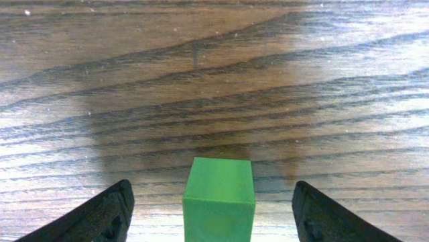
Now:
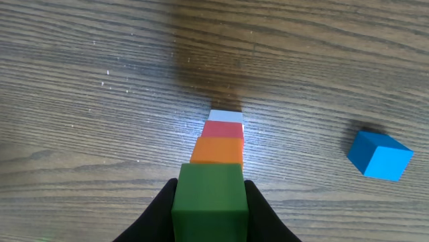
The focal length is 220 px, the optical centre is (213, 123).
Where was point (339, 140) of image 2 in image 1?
out of view
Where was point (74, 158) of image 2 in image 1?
out of view
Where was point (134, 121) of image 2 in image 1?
out of view
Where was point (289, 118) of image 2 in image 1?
out of view
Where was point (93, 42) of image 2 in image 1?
out of view
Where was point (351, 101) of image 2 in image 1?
out of view
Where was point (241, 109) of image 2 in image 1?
out of view
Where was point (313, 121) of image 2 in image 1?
out of view
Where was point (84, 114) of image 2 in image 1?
out of view
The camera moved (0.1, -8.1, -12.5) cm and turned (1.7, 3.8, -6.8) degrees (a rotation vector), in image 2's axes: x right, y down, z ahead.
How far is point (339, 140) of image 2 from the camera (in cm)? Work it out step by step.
Same point in image 1: out of view, so can't triangulate
Depth by eye: about 18.1 cm
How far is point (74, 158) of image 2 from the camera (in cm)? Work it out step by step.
Same point in image 1: out of view, so can't triangulate
Depth by eye: about 20.6 cm
